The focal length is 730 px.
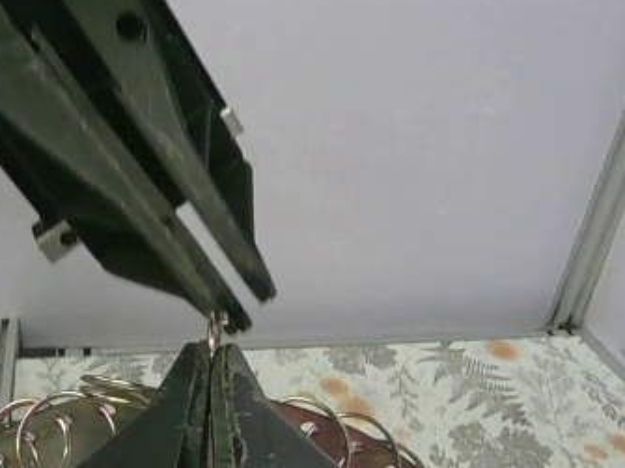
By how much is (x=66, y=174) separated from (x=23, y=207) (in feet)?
2.075

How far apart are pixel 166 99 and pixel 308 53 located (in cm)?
60.8

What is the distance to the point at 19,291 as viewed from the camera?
814 millimetres

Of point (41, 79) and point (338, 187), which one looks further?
point (338, 187)

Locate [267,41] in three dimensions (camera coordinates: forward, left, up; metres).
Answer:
(0.758, 0.047, 0.197)

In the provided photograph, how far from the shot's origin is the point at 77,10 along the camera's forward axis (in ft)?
0.616

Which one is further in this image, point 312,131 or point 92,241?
point 312,131

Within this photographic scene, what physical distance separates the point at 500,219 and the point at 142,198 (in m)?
0.816

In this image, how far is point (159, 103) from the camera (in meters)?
0.187

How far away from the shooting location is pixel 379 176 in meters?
0.871

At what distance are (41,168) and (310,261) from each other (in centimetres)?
70.2

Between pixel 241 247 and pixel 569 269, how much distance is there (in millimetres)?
907

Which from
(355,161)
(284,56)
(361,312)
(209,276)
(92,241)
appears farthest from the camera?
(361,312)

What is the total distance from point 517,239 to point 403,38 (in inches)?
12.66

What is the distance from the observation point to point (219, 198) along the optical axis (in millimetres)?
181

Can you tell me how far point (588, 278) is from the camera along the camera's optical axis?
3.303 ft

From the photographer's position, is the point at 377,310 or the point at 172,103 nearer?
the point at 172,103

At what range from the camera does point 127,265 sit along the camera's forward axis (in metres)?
0.218

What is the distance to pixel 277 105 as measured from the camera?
0.793 m

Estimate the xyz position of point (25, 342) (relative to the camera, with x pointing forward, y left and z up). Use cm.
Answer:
(84.5, 34.7, -13.1)

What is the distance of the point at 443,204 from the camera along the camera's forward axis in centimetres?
91.3

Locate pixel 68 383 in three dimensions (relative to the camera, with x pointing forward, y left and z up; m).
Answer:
(0.747, 0.260, -0.159)

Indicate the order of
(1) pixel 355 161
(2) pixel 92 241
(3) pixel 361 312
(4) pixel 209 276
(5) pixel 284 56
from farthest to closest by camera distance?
(3) pixel 361 312 → (1) pixel 355 161 → (5) pixel 284 56 → (2) pixel 92 241 → (4) pixel 209 276
